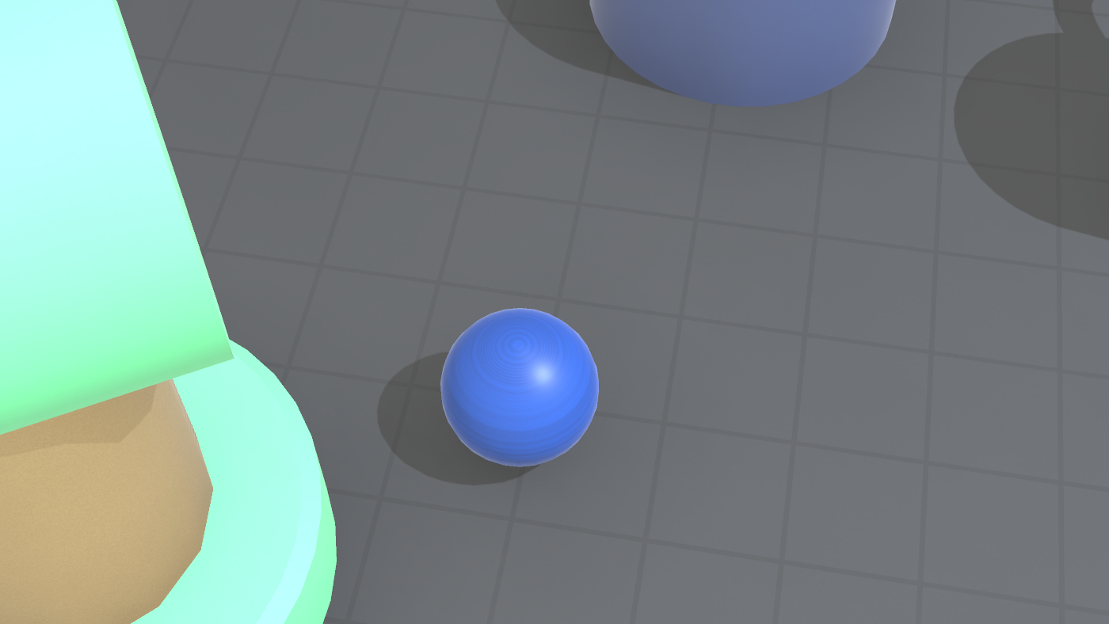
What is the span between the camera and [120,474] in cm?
29.4

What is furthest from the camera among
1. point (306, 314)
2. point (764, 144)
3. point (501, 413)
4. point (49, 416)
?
point (764, 144)

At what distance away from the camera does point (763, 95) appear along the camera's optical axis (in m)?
0.46

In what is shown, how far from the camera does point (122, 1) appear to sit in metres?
0.49

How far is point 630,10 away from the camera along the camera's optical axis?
17.69 inches

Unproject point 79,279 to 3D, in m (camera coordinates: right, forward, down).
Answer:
(-0.070, 0.222, -0.005)

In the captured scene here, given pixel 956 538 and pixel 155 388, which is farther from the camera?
pixel 956 538

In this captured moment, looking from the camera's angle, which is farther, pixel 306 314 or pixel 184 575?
pixel 306 314

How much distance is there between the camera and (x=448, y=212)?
43.8cm

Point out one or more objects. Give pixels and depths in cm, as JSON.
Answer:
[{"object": "ball", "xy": [520, 387], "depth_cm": 36.2}]

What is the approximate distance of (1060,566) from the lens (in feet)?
1.23

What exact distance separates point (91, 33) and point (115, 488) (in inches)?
4.34

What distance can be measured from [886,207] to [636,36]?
3.54 inches

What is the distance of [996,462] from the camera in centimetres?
39.1

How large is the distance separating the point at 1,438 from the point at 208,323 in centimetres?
5.1

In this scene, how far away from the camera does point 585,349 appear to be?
37.6 cm

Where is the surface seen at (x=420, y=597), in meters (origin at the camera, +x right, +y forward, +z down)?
(-0.033, 0.372, 0.070)

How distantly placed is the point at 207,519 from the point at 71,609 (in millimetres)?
41
